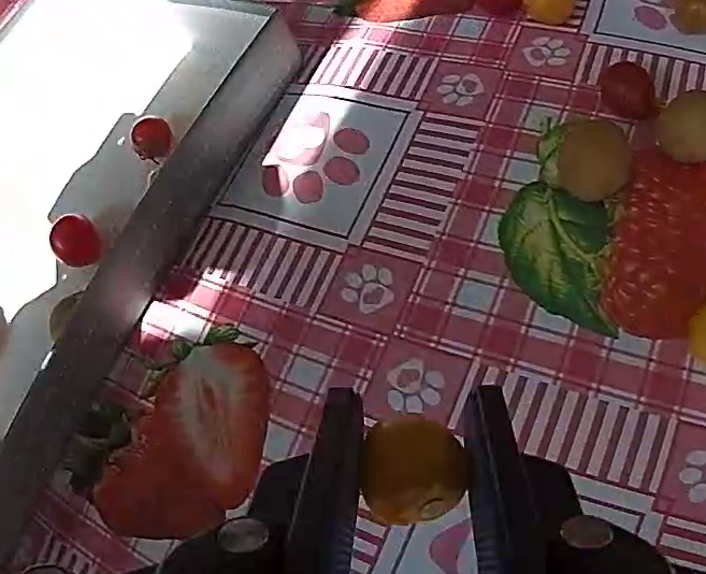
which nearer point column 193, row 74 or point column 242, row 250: point column 242, row 250
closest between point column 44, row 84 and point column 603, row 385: point column 603, row 385
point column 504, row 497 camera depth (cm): 8
